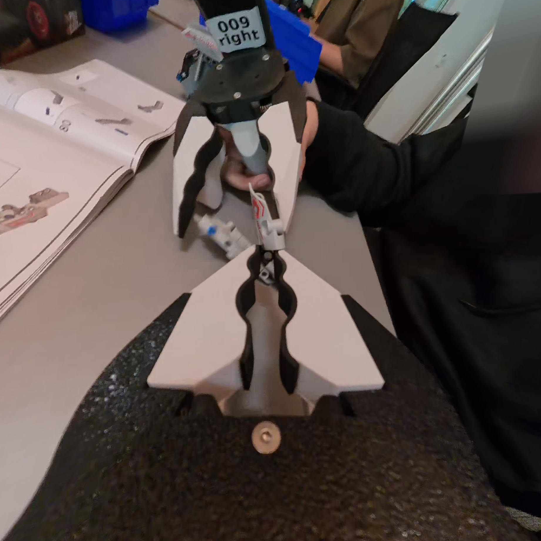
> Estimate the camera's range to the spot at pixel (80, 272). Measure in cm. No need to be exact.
15 cm.
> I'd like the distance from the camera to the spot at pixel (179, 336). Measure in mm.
77 mm.
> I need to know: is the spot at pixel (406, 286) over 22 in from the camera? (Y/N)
N.
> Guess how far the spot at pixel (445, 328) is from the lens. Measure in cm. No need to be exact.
24 cm.
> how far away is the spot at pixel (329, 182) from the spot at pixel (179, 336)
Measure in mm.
306 mm.
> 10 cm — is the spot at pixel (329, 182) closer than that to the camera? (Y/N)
N.
